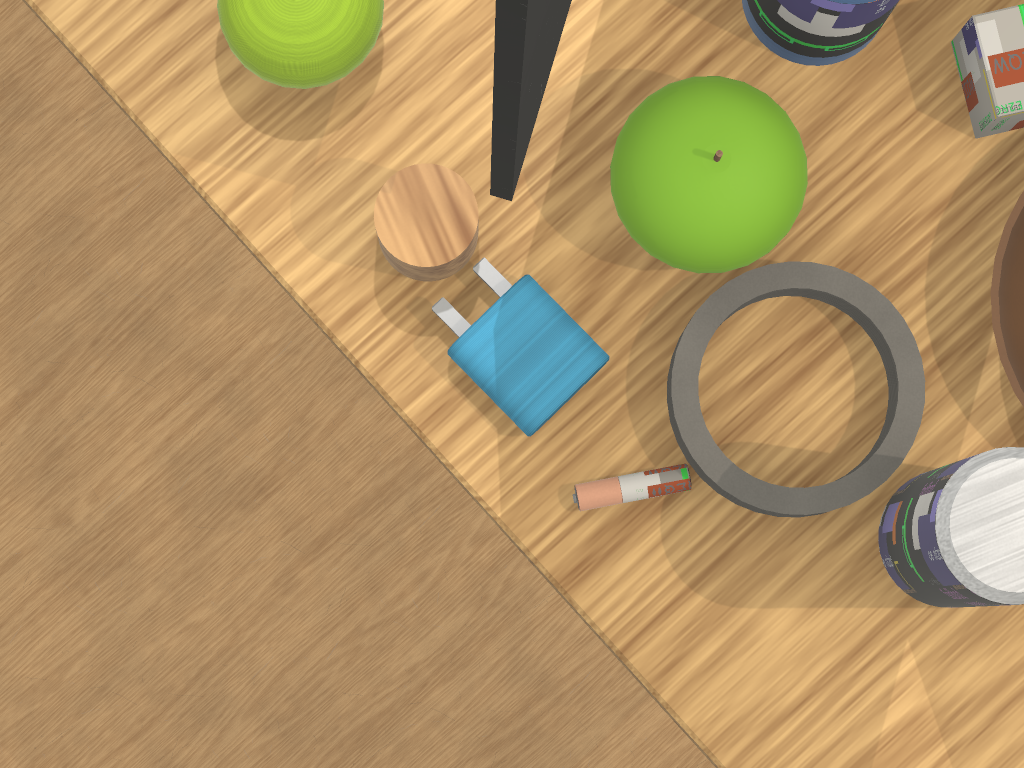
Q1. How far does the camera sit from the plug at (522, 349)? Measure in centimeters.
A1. 98.8 centimetres

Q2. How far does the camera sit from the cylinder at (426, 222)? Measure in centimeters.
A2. 97.4 centimetres

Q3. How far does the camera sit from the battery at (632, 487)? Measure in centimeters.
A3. 99.6 centimetres

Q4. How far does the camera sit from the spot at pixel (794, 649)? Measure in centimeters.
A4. 100.1 centimetres

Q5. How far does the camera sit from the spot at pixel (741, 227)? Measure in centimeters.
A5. 95.6 centimetres

